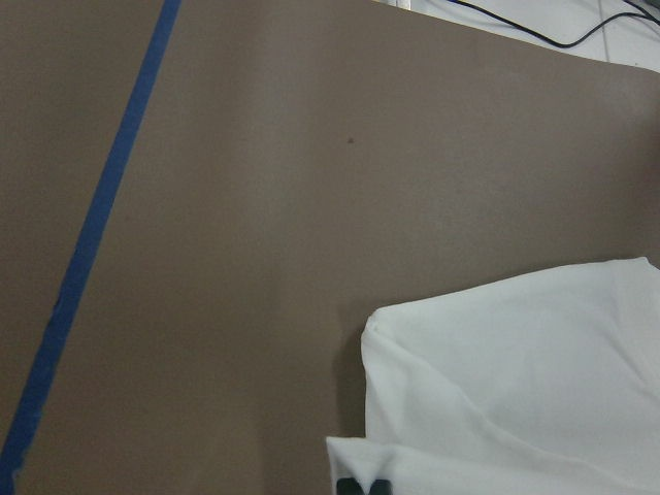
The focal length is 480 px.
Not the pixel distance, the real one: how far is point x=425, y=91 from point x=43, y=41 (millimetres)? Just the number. 224
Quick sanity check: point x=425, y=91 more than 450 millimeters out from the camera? no
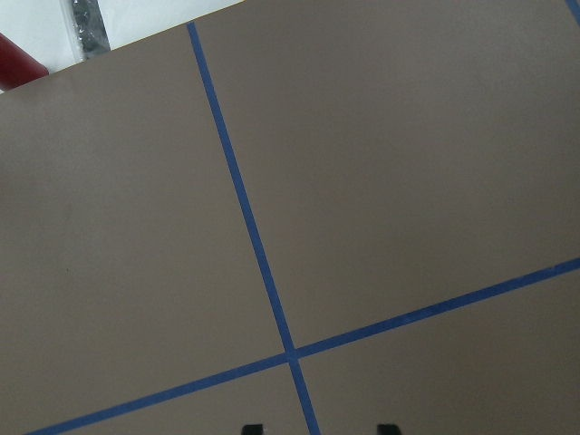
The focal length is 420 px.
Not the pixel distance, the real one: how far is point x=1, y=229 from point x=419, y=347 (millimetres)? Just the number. 475
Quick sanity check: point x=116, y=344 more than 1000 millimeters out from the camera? no
